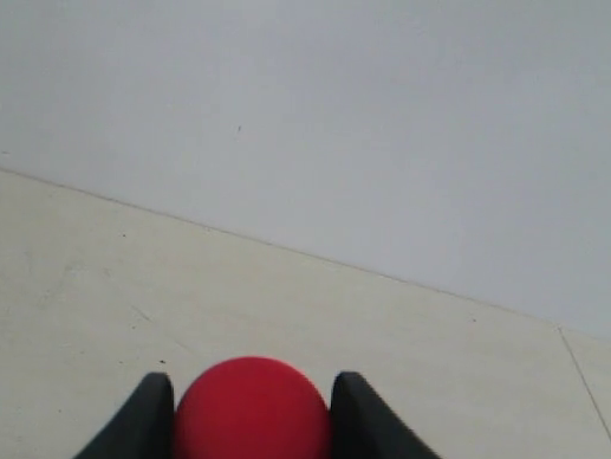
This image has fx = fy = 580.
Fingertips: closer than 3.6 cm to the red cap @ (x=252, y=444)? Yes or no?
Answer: yes
